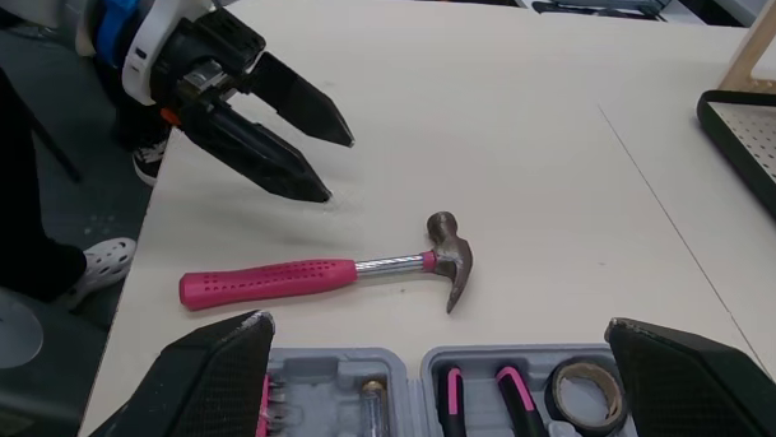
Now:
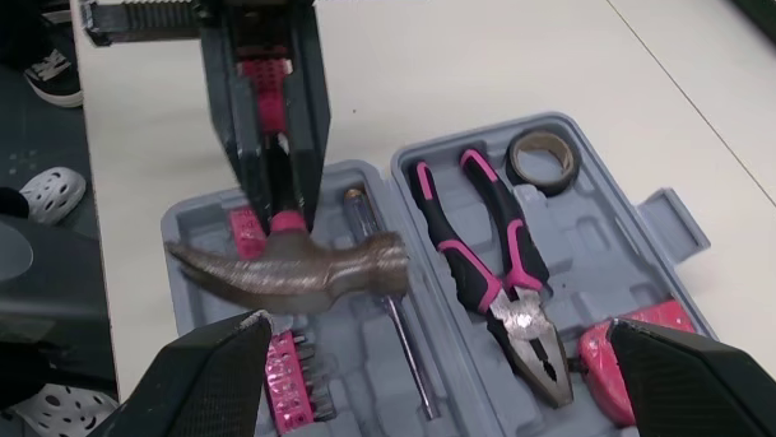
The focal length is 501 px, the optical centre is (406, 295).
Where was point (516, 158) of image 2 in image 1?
[559, 387]
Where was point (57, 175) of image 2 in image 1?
[123, 244]
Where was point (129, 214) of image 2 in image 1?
[139, 345]
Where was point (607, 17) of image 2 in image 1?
[677, 250]
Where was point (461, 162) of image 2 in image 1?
[498, 377]
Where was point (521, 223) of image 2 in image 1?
out of view
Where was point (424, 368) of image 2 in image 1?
out of view
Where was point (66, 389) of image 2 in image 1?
out of view
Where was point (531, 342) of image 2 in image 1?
out of view
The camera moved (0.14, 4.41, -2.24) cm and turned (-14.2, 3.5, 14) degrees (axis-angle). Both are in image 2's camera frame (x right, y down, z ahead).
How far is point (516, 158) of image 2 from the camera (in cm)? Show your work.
Same point in image 1: (559, 387)
Lens distortion: small
Without the rotation = (559, 387) rotated by (14.2, -3.5, -14) degrees = (528, 227)
Disparity in y = 227 - 158 = 69 px
Pixels from centre = 227 - 295 = -68 px
Depth = (focal length × move down - pixels from centre × move ahead) / disparity = (501 × 4.41 - (-68) × (-2.24)) / 69 = (2209.41 - 152.32) / 69 = 2057.09 / 69 = 29.8 cm
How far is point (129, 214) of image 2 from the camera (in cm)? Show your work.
Same point in image 1: (139, 345)
Lens distortion: small
Without the rotation = (139, 345) rotated by (14.2, -3.5, -14) degrees = (107, 290)
Disparity in y = 290 - 214 = 76 px
Pixels from centre = 290 - 295 = -5 px
Depth = (focal length × move down - pixels from centre × move ahead) / disparity = (501 × 4.41 - (-5) × (-2.24)) / 76 = (2209.41 - 11.2) / 76 = 2198.21 / 76 = 28.9 cm
